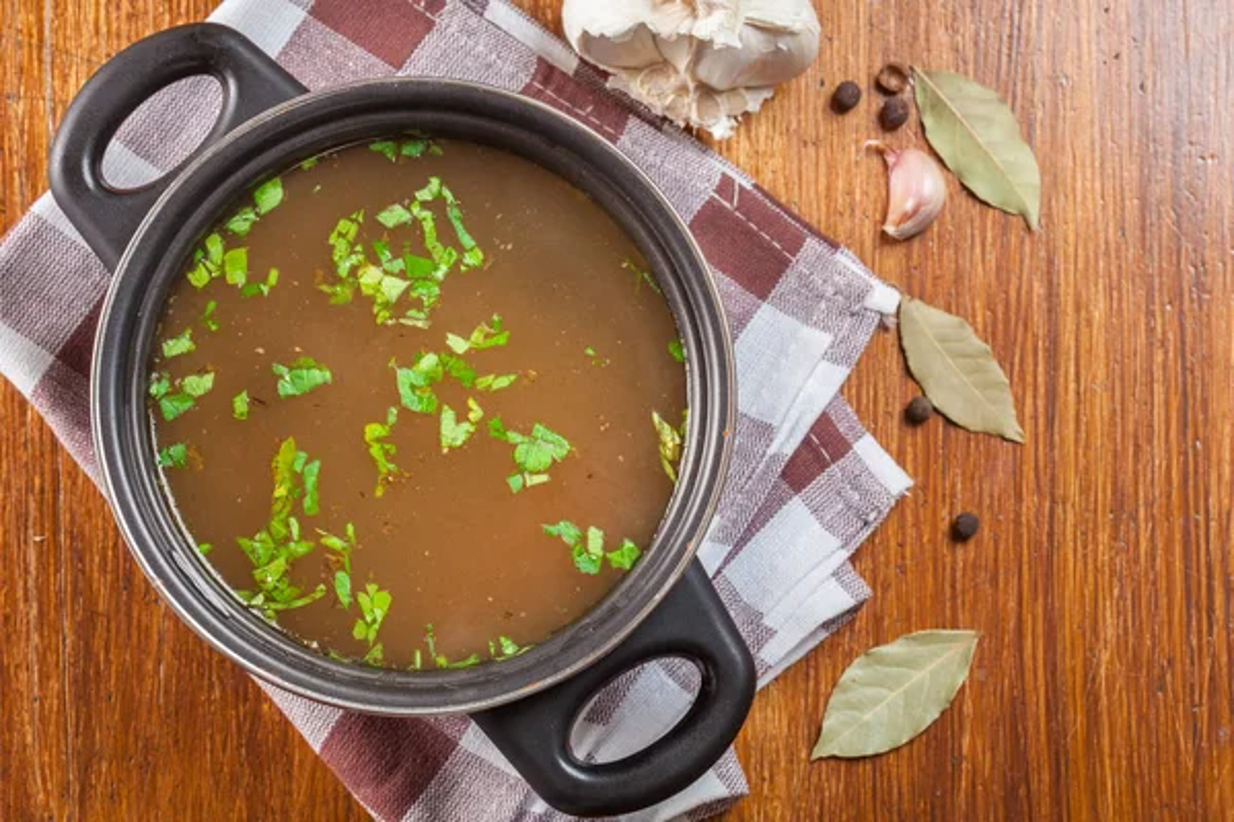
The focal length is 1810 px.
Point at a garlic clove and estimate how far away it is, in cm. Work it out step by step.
Location: (910, 190)
Opposite edges: (905, 148), (916, 235)
Size in the image = √((916 − 905)² + (235 − 148)²) = 88 px
Actual size ≈ 2.6 cm
Depth = focal length × actual size / size in the image = 1810 × 2.6 / 88 = 53.5 cm
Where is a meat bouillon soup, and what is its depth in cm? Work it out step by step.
Location: (418, 403)
Opposite edges: (192, 255), (640, 551)
Size in the image = √((640 − 192)² + (551 − 255)²) = 537 px
Actual size ≈ 14.2 cm
Depth = focal length × actual size / size in the image = 1810 × 14.2 / 537 = 47.9 cm
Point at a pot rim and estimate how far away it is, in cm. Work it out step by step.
Location: (202, 578)
Opposite edges: (91, 418), (733, 381)
Size in the image = √((733 − 91)² + (418 − 381)²) = 643 px
Actual size ≈ 16.9 cm
Depth = focal length × actual size / size in the image = 1810 × 16.9 / 643 = 47.6 cm
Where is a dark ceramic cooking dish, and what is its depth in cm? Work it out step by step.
Location: (206, 599)
Opposite edges: (120, 56), (700, 771)
Size in the image = √((700 − 120)² + (771 − 56)²) = 921 px
Actual size ≈ 24.2 cm
Depth = focal length × actual size / size in the image = 1810 × 24.2 / 921 = 47.6 cm
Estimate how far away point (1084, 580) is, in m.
0.559
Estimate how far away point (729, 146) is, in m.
0.538
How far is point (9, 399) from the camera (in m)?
0.534
